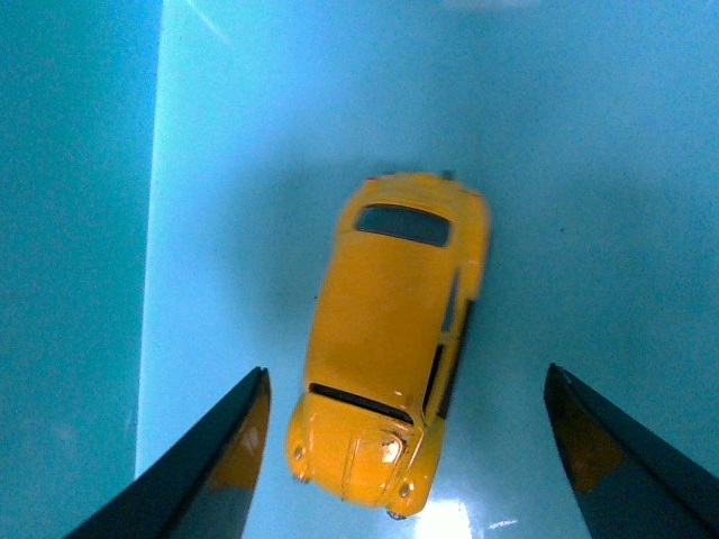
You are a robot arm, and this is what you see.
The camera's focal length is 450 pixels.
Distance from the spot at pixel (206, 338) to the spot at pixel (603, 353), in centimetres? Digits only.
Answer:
13.9
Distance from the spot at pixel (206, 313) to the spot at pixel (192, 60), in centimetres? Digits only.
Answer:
10.3
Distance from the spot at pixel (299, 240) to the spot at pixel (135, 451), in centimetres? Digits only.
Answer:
10.5
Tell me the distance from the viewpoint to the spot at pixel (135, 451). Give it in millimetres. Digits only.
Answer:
174
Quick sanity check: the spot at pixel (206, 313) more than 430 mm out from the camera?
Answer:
No.
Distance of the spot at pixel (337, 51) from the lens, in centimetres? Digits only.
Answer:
16.6
